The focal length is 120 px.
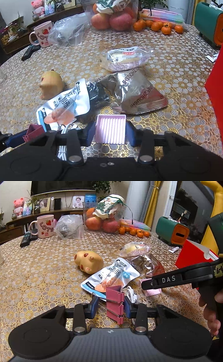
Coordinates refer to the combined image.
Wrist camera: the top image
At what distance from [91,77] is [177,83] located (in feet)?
0.59

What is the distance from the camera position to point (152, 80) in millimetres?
229

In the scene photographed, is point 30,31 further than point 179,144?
Yes

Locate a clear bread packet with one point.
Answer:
(125, 58)

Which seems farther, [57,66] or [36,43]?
[36,43]

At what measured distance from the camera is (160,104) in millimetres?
178

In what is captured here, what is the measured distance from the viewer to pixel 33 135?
0.12 meters

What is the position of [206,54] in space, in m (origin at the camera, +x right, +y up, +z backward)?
(0.291, 0.116, -0.275)

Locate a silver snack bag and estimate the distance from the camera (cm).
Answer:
[134,92], 16.8 cm

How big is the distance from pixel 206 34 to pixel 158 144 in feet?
1.46

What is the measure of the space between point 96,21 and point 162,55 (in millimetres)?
279

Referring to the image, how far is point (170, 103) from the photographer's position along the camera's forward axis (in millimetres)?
190

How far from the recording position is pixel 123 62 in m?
0.20

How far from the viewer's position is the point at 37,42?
46.4 cm

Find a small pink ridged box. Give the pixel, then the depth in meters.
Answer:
(110, 129), 0.141 meters

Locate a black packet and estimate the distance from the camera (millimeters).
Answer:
[97,90], 193 millimeters

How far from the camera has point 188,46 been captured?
0.31 m

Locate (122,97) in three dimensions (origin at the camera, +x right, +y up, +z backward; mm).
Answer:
(16, -9, -165)

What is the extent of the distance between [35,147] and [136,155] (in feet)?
0.42

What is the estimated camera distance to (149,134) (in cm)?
8.8

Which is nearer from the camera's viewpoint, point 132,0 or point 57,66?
point 57,66
